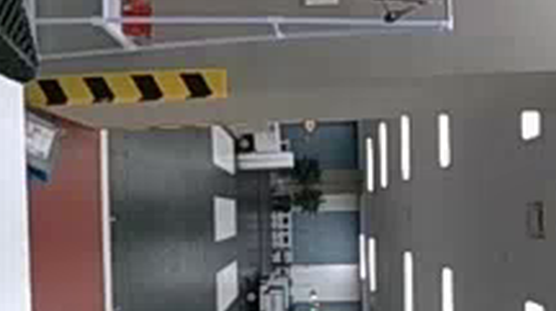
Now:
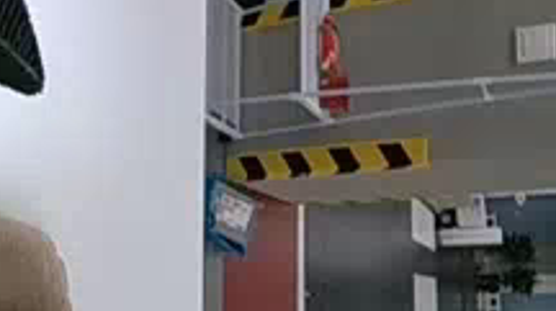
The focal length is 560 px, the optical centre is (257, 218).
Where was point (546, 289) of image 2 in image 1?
[330, 207]
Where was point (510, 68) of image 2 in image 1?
[299, 8]
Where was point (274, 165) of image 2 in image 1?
[75, 90]
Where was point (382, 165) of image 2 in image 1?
[184, 94]
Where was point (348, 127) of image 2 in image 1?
[152, 55]
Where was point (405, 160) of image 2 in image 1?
[206, 90]
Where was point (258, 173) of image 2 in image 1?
[59, 97]
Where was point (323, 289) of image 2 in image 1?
[127, 214]
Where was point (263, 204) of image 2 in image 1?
[65, 130]
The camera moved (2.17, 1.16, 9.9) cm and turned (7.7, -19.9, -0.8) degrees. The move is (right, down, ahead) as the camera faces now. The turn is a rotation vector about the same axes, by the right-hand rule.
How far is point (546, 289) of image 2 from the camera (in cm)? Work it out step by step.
Match in image 1: (330, 207)
Lens distortion: small
Without the rotation = (330, 207) rotated by (-7.7, 19.9, 0.8) degrees = (548, 289)
Disparity in x = 548 - 546 = 2 px, too small to triangulate
Depth ~ 1242.5 cm
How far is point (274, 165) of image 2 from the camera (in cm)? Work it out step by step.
Match in image 1: (75, 90)
Lens distortion: small
Without the rotation = (75, 90) rotated by (-7.7, 19.9, 0.8) degrees = (279, 171)
Disparity in y = 171 - 165 = 6 px, too small to triangulate
Depth ~ 221.8 cm
